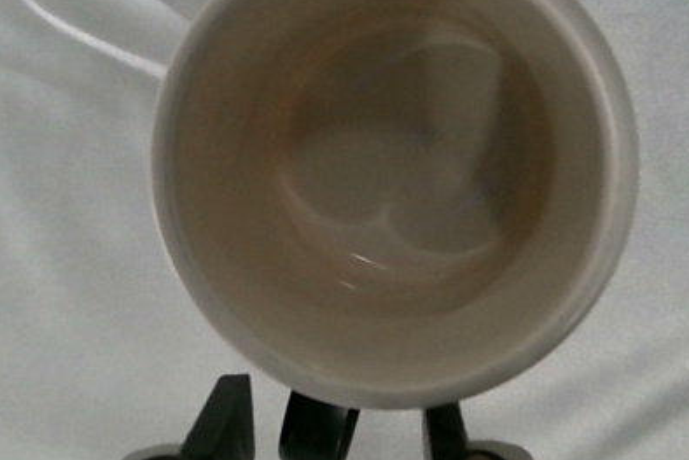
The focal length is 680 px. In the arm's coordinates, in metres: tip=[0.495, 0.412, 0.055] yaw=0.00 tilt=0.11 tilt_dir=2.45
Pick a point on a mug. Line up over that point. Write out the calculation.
Mug: pixel (394, 158)
Where the gripper would land: (335, 406)
Error right in the picture ≈ 0.013 m
Error up in the picture ≈ 0.058 m
Picture right, in the arm's axes = (cos(yaw), sin(yaw)) = (cos(0.00), sin(0.00)) = (1.000, 0.000)
Picture up, in the arm's axes = (-sin(yaw), cos(yaw)) = (0.000, 1.000)
Move = error right · picture right + error up · picture up = 0.013 · (1.000, 0.000) + 0.058 · (0.000, 1.000) = (0.013, 0.058) m
New position = tip + move = (0.495, 0.412) + (0.013, 0.058) = (0.508, 0.470) m
Length of the move = √(0.013² + 0.058²) = 0.059 m
Lined up already (within 0.02 m)? 0.059 ≥ 0.02, so no
